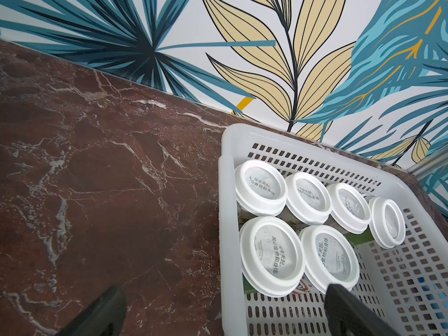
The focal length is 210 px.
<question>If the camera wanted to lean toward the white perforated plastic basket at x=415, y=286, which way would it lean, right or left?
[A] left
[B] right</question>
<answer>[B] right</answer>
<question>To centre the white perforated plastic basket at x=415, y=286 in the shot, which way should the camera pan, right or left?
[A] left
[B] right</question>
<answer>[B] right</answer>
